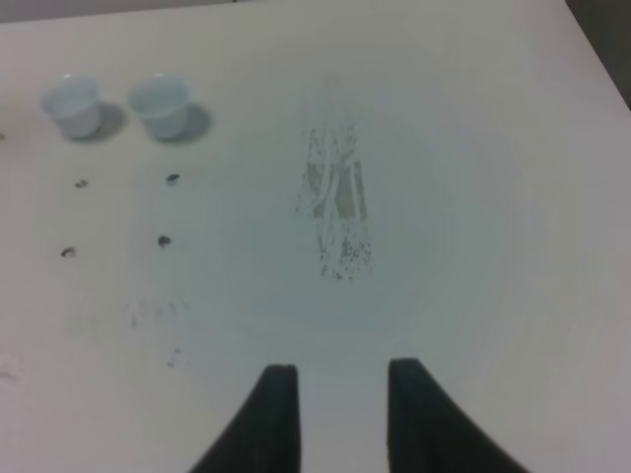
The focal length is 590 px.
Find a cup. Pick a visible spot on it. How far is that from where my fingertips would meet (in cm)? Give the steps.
Where the fingertips would meet: at (336, 392), depth ≈ 12.0 cm
Cup: at (159, 99), depth ≈ 52.4 cm
Ahead = object depth − fingertip depth = 52.4 − 12.0 = 40.4 cm
Right of the fingertips ≈ -14.0 cm
Down from the fingertips ≈ -15.5 cm
Total distance = √(ahead² + right² + down²) = √(40.4² + (-14.0)² + (-15.5)²) = 45.5 cm
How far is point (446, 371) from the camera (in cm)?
37.9
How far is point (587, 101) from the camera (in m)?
0.540
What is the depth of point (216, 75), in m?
0.591
